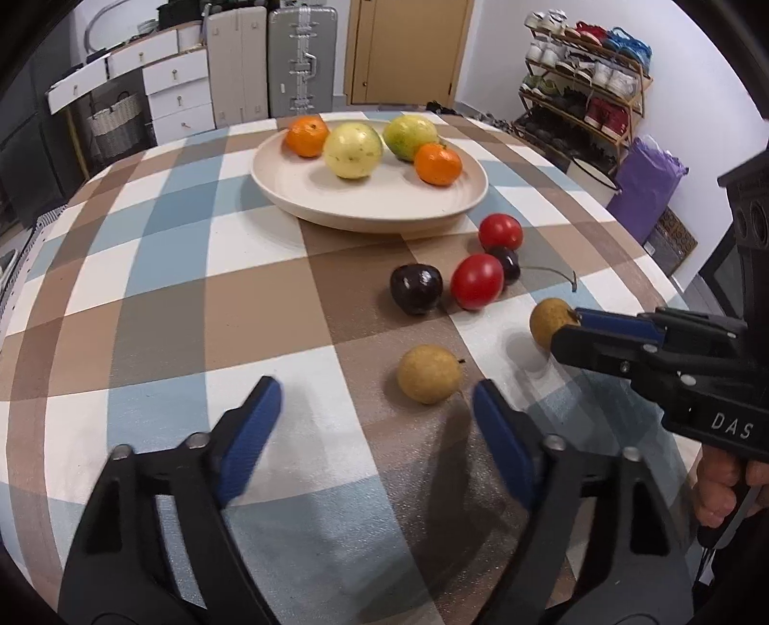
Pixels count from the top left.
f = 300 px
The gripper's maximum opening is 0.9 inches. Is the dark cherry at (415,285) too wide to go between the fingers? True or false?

true

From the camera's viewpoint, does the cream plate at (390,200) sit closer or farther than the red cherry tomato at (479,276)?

farther

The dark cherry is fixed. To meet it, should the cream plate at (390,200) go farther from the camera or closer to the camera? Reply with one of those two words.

closer

